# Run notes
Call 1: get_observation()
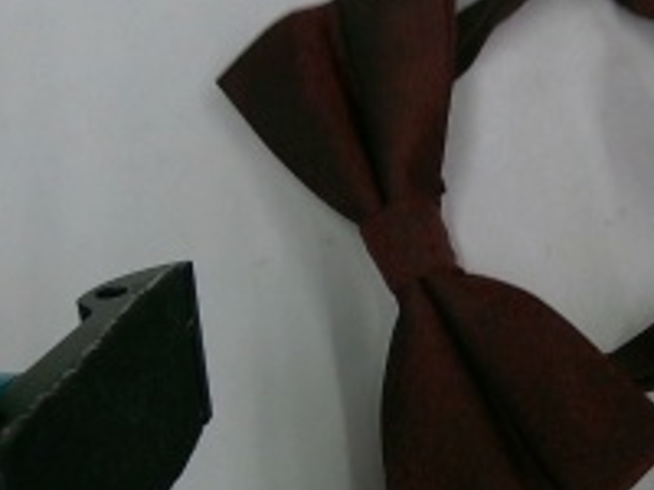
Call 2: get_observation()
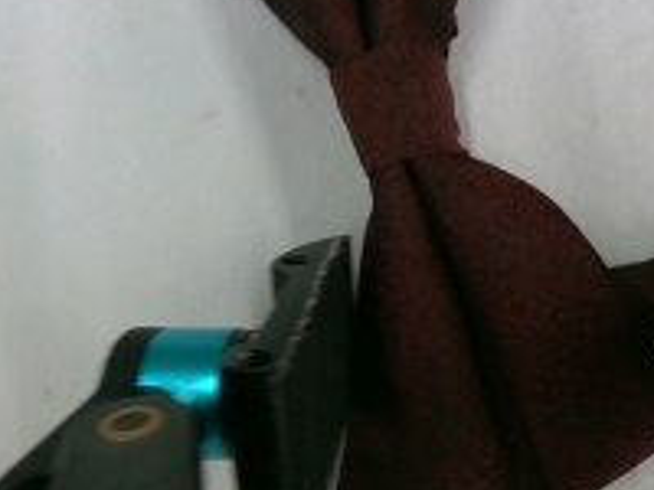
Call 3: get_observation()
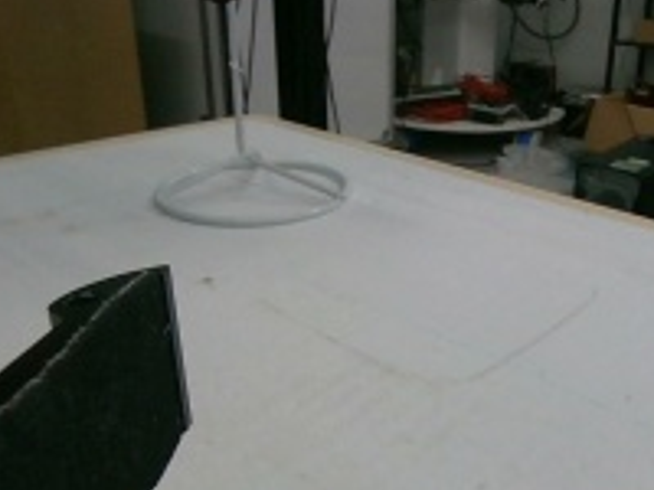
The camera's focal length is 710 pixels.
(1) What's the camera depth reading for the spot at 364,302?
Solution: about 36.8 cm
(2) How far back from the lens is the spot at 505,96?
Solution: about 301.0 cm
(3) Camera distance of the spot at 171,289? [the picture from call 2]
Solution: about 11.9 cm
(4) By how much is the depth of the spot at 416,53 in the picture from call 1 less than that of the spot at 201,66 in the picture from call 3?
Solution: 204.4 cm
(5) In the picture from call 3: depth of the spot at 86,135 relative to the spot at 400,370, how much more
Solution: about 170.4 cm
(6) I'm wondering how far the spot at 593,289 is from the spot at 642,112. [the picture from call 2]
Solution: about 4.2 cm
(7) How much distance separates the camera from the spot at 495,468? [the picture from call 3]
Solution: about 24.4 cm
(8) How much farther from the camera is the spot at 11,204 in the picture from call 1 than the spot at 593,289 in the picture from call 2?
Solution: 8.7 cm
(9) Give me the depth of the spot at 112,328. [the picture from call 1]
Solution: about 7.9 cm
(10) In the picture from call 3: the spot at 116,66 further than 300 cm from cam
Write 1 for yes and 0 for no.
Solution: 0
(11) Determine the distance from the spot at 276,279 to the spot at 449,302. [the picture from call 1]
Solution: about 4.2 cm
